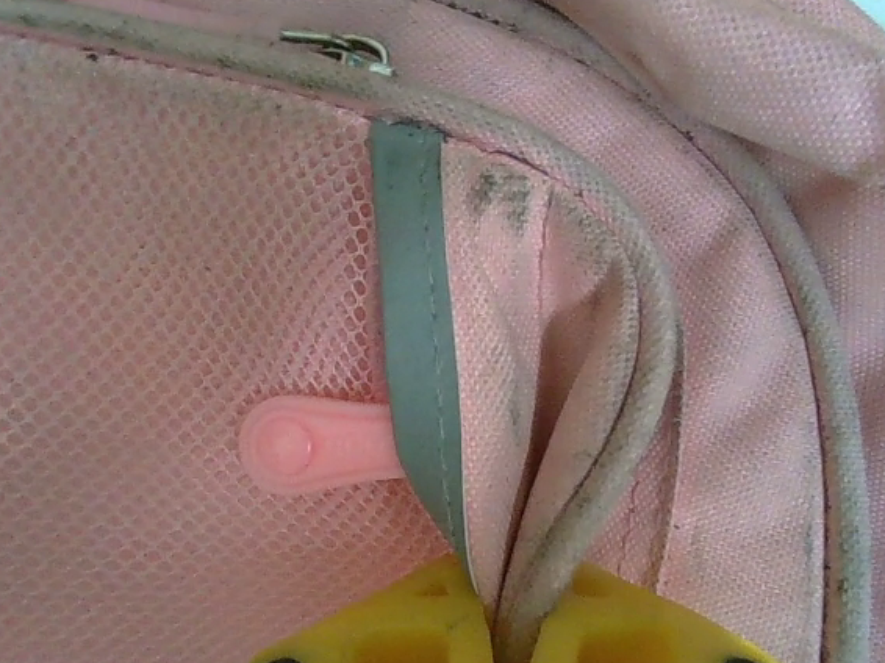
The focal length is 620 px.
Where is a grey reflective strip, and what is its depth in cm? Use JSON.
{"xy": [426, 335], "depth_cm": 8.2}
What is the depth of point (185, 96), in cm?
8.1
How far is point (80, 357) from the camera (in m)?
0.09
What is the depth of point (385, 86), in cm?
8.1
